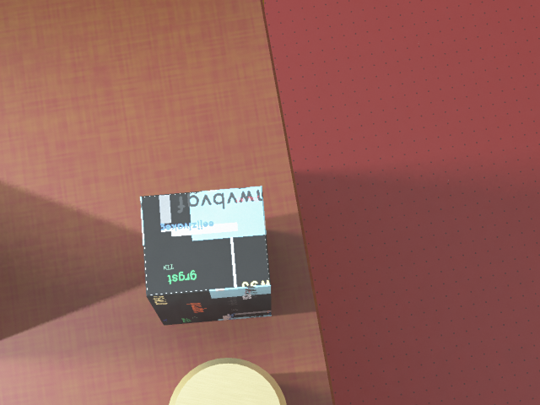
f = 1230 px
- Please tell me the depth of the box at <206, 255> as seen from the camera.
[A] 118 cm [B] 48 cm [C] 76 cm
- C
- Please tell me the depth of the spot at pixel <343, 58> as seen from the camera.
[A] 306 cm [B] 175 cm
- B
- Please tell me the depth of the spot at pixel <12, 396> as seen from the camera.
[A] 36 cm [B] 86 cm [C] 55 cm
- B
- Please tell me the depth of the spot at pixel <369, 347> as seen from the camera.
[A] 315 cm [B] 165 cm [C] 604 cm
- B
- Please tell me the depth of the spot at pixel <260, 353> as seen from the camera.
[A] 132 cm [B] 86 cm [C] 200 cm [D] 57 cm
- B
- Please tell me the depth of the spot at pixel <502, 374> as seen from the camera.
[A] 107 cm [B] 251 cm [C] 164 cm [D] 383 cm
- C
